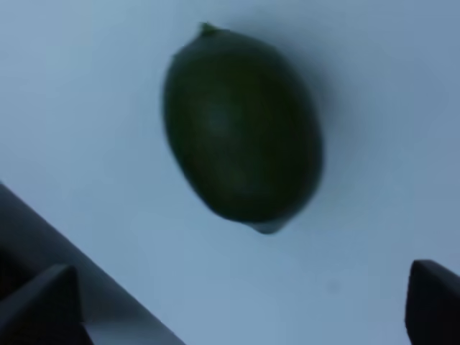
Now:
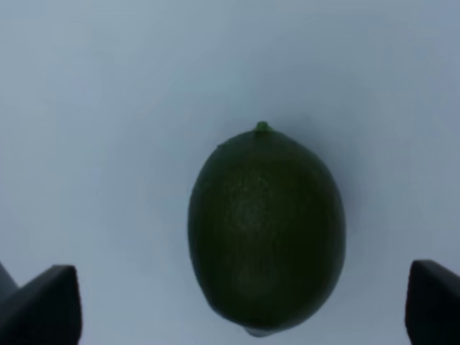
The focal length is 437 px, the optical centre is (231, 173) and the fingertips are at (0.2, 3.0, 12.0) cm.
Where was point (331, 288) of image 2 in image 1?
[320, 169]
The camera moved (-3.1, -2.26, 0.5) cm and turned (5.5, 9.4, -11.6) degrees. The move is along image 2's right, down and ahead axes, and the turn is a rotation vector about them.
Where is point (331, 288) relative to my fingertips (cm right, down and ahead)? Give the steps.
Same point in image 1: (320, 169)
Lens distortion: small
Without the rotation = (320, 169) rotated by (-5.5, -9.4, 11.6) degrees = (243, 221)
Disparity in x = 243 - 331 = -88 px
Pixels from centre = 243 - 231 = 12 px
Depth = (focal length * move right - pixels from centre * move ahead) / disparity = (437 * (-3.1) - 12 * 0.5) / (-88) = (-1354.7 - 6) / (-88) = -1360.7 / (-88) = 15.5 cm
Right of the camera = (x - centre x) * depth / focal length = (331 - 231) * 15.5 / 437 = 3.5 cm
Down from the camera = (y - centre y) * depth / focal length = (288 - 173) * 15.5 / 437 = 4.1 cm
From the fingertips = (right, down, depth) - fingertips = (3.5, 4.1, 15.5) - (0.2, 3.0, 12.0) = (3.3, 1.1, 3.5) cm
Between the fingers? no
